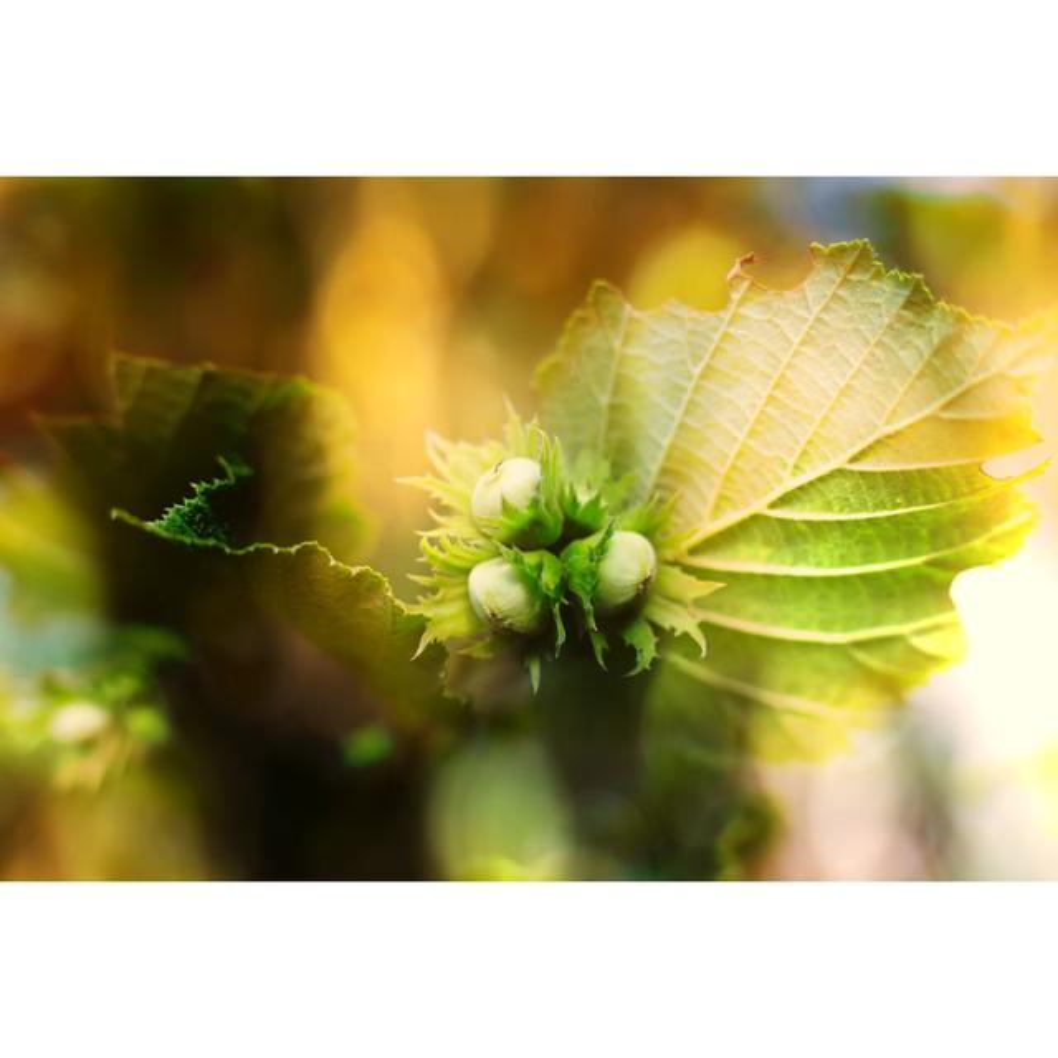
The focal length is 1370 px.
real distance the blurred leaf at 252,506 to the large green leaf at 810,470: 111 mm.
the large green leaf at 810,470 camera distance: 272 mm.
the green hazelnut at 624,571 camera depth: 246 mm.
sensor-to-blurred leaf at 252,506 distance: 273 mm.
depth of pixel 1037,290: 283 mm.
